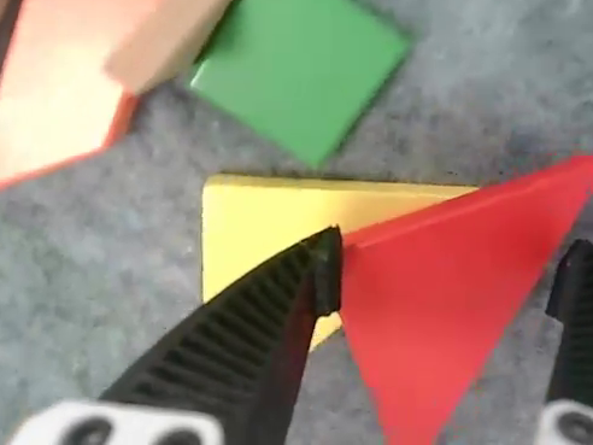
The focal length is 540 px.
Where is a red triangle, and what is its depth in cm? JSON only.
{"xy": [440, 276], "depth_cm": 12.2}
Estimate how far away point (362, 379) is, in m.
0.145
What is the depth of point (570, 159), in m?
0.127
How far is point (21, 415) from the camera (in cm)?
14.5
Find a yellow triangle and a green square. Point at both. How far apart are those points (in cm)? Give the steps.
Yellow triangle: at (253, 216), depth ≈ 12.2 cm
Green square: at (295, 59), depth ≈ 11.2 cm
Difference in the image plane ≈ 3.5 cm
Depth difference = 12.2 − 11.2 = 1.0 cm
Distance = √(difference in the image plane² + depth difference²) = √(3.5² + 1.0²) = 3.6 cm
